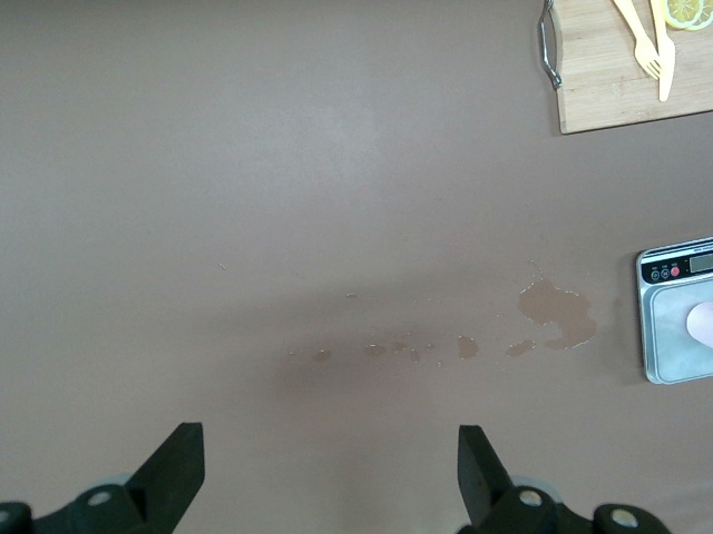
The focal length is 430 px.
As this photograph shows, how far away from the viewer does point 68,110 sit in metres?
0.541

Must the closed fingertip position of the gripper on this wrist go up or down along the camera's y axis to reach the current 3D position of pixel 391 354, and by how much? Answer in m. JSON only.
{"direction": "down", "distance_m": 0.056}

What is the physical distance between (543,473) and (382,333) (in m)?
0.345

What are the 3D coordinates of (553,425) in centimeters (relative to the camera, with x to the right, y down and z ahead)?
(29.5, 23.5, 65.6)

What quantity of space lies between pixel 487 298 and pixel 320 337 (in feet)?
0.802

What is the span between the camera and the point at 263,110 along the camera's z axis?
21.90 inches

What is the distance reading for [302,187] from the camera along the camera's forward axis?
575 mm

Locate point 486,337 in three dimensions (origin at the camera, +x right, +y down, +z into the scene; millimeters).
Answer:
(183, 96, 626)

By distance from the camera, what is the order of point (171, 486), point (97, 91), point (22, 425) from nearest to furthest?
1. point (171, 486)
2. point (97, 91)
3. point (22, 425)

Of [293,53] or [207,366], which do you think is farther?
[207,366]

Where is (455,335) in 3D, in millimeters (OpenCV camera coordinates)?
(137, 92, 623)

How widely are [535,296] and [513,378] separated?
0.127m

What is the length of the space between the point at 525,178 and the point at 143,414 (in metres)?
0.632

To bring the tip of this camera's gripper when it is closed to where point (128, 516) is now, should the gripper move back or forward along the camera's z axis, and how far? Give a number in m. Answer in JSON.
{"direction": "back", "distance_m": 0.067}

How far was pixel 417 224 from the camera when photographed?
0.593m

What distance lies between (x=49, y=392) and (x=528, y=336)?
0.686 meters

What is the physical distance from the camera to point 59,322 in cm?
58.4

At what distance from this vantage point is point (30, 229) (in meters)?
0.562

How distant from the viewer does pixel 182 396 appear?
612 mm

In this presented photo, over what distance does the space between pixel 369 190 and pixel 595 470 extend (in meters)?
0.560

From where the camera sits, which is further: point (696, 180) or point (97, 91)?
point (696, 180)

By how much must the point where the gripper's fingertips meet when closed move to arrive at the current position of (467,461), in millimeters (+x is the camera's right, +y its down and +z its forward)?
(47, 3, -18)

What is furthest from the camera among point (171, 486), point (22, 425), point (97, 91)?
point (22, 425)

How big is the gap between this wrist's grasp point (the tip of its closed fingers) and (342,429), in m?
0.502

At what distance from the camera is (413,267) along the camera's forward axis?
603 mm

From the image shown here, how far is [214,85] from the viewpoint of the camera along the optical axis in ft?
1.796

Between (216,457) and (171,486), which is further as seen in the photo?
(216,457)
